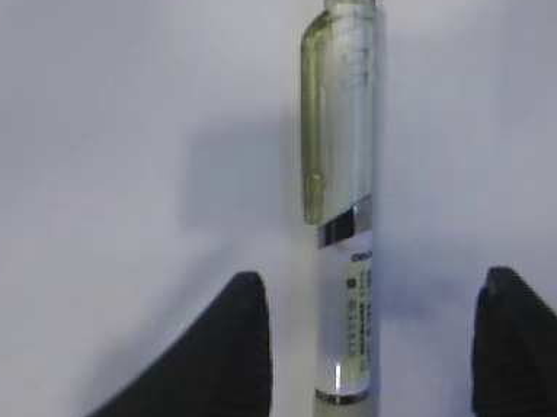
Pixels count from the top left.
Q: I need the approach-axis distance from the fingertips to the pen @ (348, 243). Tell me briefly.
A: Close to 26 millimeters.
Q: What's the horizontal offset of the pen @ (348, 243) from the tool tip in this view? Tell me briefly.
A: 4 millimeters to the left or so.
